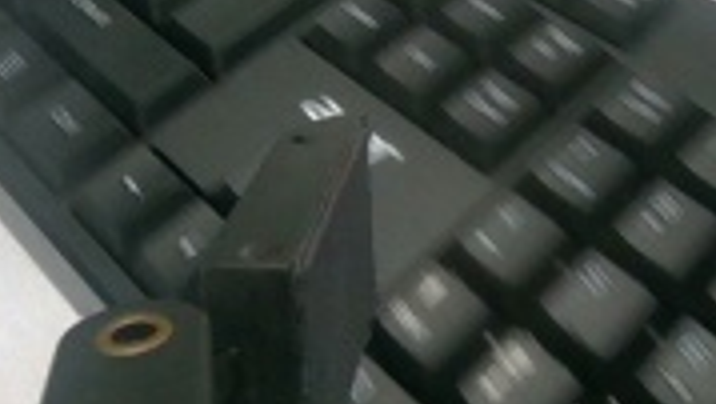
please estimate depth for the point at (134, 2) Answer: about 0.202 m
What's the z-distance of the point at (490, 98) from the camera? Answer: about 0.165 m
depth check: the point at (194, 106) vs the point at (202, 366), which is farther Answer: the point at (194, 106)
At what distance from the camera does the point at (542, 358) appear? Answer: about 0.135 m
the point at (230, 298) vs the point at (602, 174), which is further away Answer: the point at (602, 174)
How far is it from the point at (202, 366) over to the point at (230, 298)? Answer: about 0.008 m
